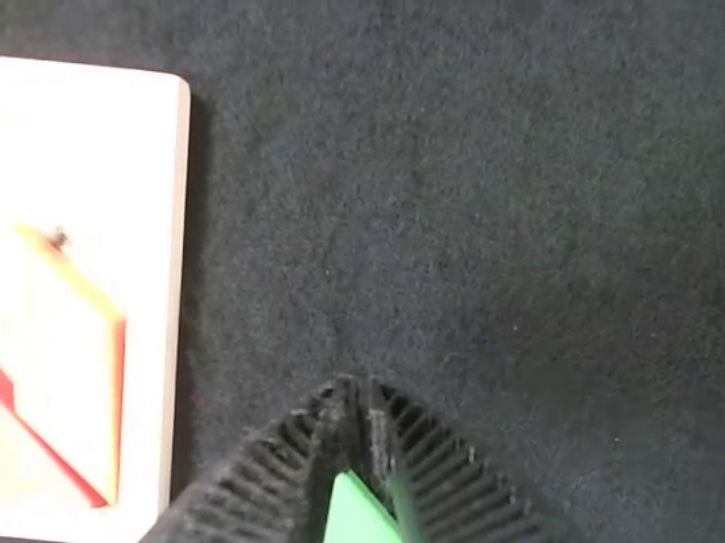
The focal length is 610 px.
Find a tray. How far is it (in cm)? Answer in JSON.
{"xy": [164, 269], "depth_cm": 15.5}
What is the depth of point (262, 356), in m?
0.163
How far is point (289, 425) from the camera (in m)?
0.112
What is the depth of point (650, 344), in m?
0.165
